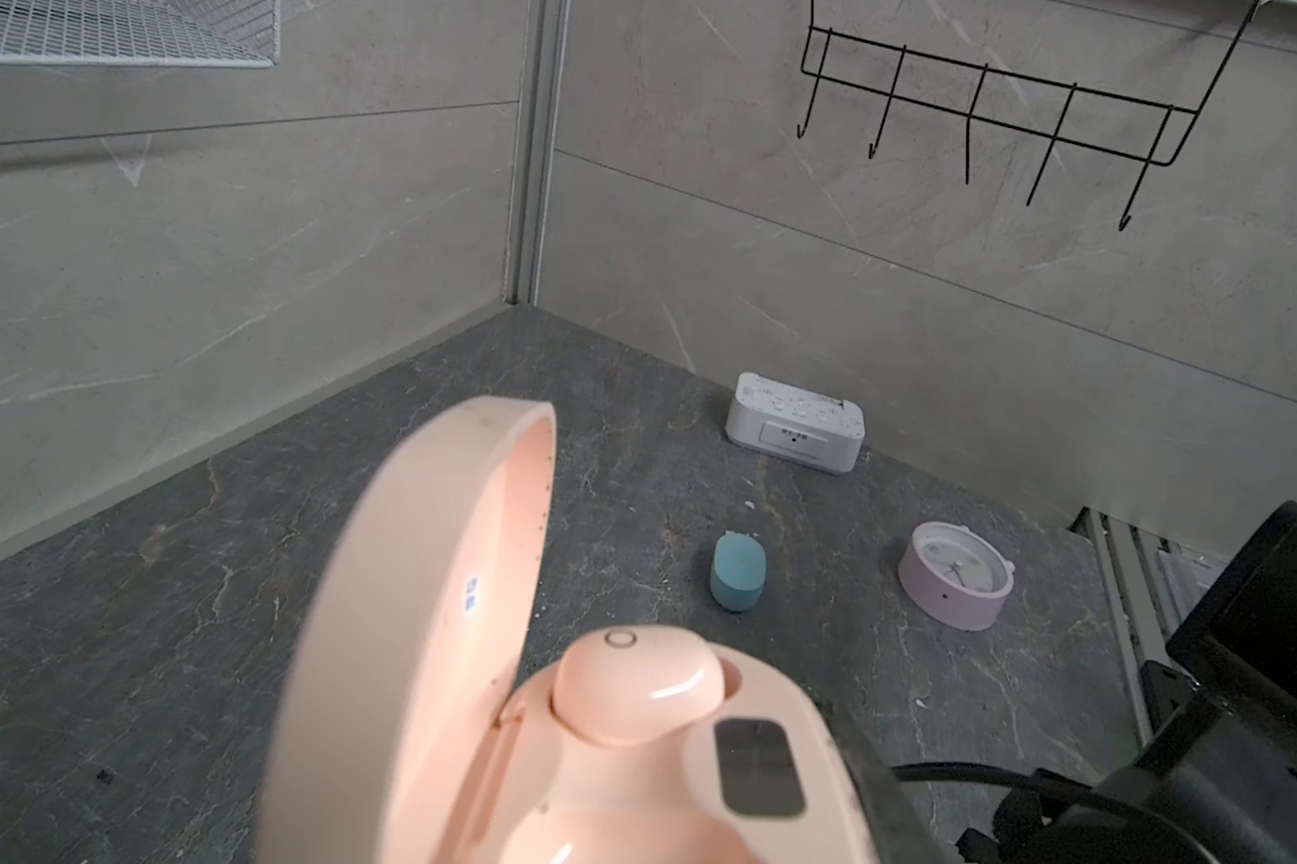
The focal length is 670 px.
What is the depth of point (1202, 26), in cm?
57.1
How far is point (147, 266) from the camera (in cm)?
47.0
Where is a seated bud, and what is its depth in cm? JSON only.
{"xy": [636, 685], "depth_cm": 7.8}
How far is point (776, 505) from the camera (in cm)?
62.5
